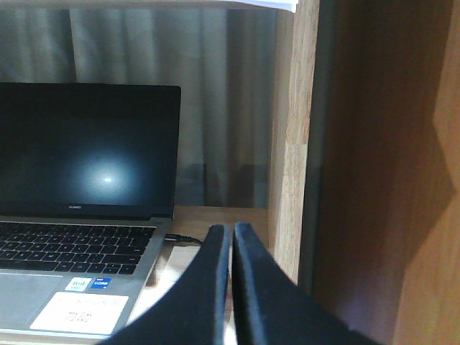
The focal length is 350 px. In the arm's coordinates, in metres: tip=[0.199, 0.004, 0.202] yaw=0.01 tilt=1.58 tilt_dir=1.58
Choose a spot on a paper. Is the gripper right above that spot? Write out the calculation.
Paper: at (70, 312)
Spot straight below the gripper: below the image
Gap right in the image ≈ -0.153 m
Gap up in the image ≈ 0.179 m
Image right, in the arm's axes = (cos(yaw), sin(yaw)) = (cos(0.01), sin(0.01)) = (1.000, 0.010)
Image up, in the arm's axes = (-sin(yaw), cos(yaw)) = (-0.010, 1.000)
Move = gap right · image right + gap up · image up = -0.153 · (1.000, 0.010) + 0.179 · (-0.010, 1.000) = (-0.155, 0.177) m
Goal = tip + move = (0.199, 0.004) + (-0.155, 0.177) = (0.044, 0.181) m
Length of the move = √((-0.155)² + 0.177²) = 0.235 m
Lined up (within 0.02 m)? 0.235 ≥ 0.02, so no
